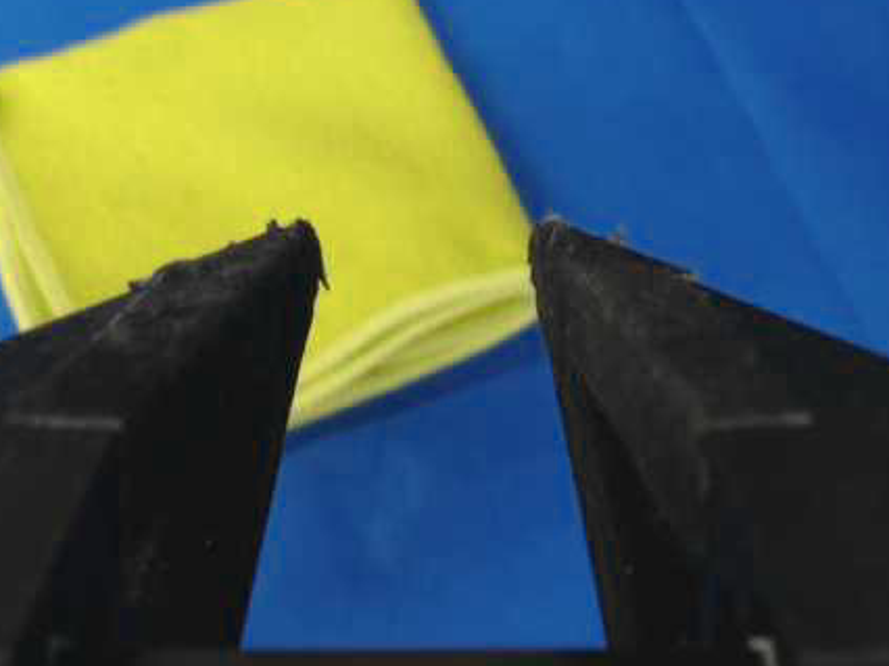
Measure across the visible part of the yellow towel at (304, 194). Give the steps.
Real size ≈ 15.1 cm
Opposite edges: (6, 294), (485, 134)
Size in the image = √((485 − 6)² + (294 − 134)²) = 505 px
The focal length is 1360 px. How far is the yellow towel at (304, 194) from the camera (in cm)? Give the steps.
Depth = focal length × real size / size in the image = 1360 × 15.1 / 505 = 40.7 cm
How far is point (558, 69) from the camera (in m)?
0.45
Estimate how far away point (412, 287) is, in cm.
38.8
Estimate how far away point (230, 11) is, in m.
0.45
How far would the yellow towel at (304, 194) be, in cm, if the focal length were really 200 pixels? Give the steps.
Depth = focal length × real size / size in the image = 200 × 15.1 / 505 = 6.0 cm
